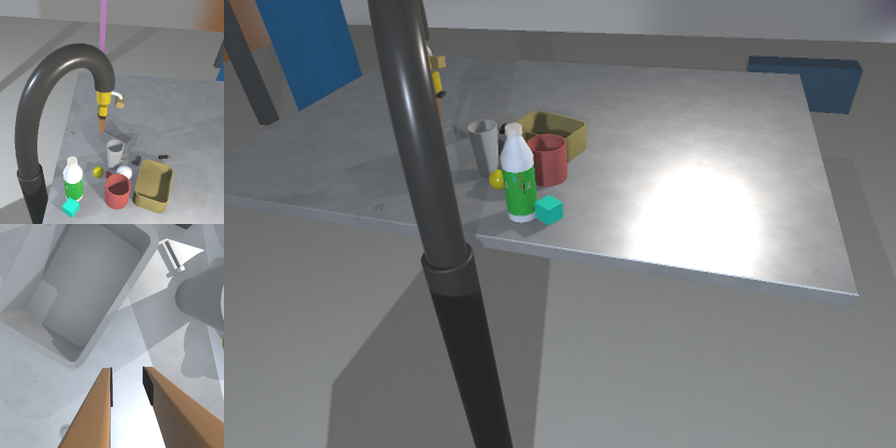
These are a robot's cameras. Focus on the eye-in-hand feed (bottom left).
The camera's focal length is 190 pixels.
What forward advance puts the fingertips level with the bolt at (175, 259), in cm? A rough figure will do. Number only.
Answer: 10
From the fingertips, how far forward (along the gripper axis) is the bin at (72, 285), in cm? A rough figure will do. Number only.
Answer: 10
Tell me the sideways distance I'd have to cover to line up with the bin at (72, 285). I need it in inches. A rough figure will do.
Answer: left: 2
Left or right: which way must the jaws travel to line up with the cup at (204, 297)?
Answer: right
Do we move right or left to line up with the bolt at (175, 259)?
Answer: right
